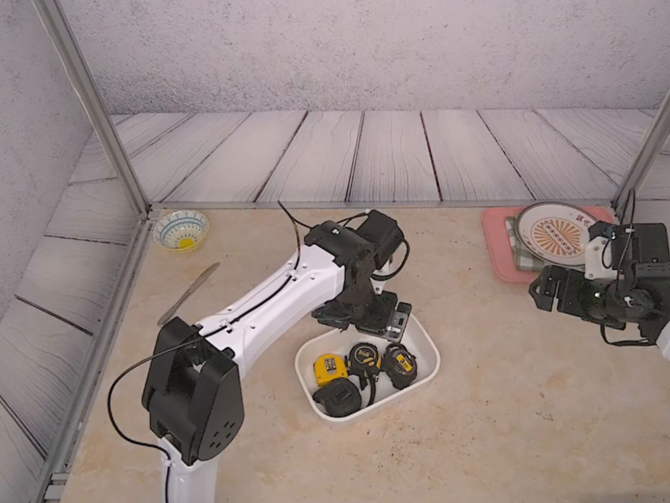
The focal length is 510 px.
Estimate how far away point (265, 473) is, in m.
0.840
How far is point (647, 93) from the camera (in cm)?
105.1
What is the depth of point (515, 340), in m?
1.006
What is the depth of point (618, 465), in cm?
84.3
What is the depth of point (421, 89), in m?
1.051
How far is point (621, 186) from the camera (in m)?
1.232
